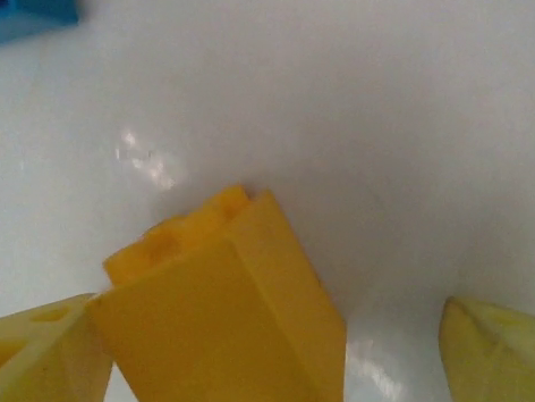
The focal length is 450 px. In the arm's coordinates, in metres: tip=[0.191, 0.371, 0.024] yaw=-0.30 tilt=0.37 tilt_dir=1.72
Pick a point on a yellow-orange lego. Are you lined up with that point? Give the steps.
Yellow-orange lego: at (224, 329)
Where the gripper would land: (279, 317)
Error right in the image ~ -0.006 m
Error up in the image ~ 0.008 m (as if seen from straight overhead; perspective puts the point's pixel below the landing spot)
Image right, in the arm's axes = (cos(yaw), sin(yaw)) = (cos(-0.30), sin(-0.30)) = (0.955, -0.296)
Image up, in the arm's axes = (-sin(yaw), cos(yaw)) = (0.296, 0.955)
Move = error right * image right + error up * image up = -0.006 * (0.955, -0.296) + 0.008 * (0.296, 0.955) = (-0.003, 0.009) m
Target = tip + move = (0.191, 0.371) + (-0.003, 0.009) = (0.188, 0.380) m
Distance to move = sqrt((-0.003)**2 + 0.009**2) = 0.009 m
Lined up (within 0.02 m)? 0.009 < 0.02, so yes
